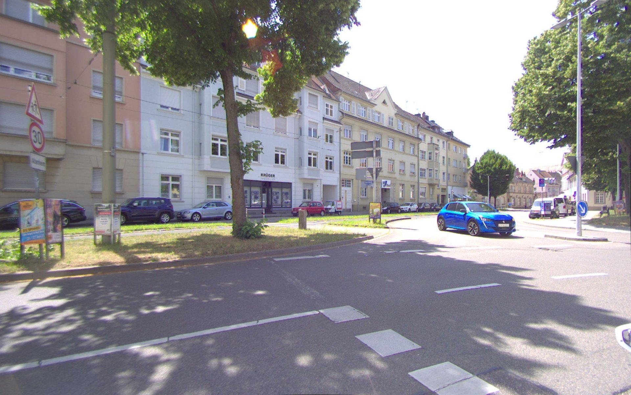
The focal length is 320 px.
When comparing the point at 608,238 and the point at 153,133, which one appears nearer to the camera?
the point at 608,238

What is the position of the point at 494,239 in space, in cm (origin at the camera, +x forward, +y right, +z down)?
(1143, 622, 133)

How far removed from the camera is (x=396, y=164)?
52.1 metres

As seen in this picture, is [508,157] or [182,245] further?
[508,157]

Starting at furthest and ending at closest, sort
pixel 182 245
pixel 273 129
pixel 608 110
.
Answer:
pixel 273 129 > pixel 608 110 > pixel 182 245

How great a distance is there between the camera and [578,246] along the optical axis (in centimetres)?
1009

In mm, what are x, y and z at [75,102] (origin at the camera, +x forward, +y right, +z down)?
(20972, -15688, -6032)

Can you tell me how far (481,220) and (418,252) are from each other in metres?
6.36

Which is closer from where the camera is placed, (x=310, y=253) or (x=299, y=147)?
(x=310, y=253)

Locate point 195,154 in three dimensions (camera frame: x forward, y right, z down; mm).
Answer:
(26953, -10221, -3632)

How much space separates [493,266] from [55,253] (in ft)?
29.6

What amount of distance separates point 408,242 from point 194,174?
21394 millimetres

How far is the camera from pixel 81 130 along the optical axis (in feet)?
69.4

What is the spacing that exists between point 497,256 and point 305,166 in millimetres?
28175

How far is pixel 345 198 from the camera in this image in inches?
1679

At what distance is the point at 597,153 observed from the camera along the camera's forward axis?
2783cm

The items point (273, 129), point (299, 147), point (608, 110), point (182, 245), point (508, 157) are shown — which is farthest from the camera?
point (508, 157)

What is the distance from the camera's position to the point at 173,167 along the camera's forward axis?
83.7 ft

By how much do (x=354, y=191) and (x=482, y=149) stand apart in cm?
4161

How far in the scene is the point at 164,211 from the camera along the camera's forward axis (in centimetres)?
2083

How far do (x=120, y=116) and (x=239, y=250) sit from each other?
2039 centimetres

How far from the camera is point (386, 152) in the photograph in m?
49.7

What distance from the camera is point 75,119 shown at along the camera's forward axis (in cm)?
2095
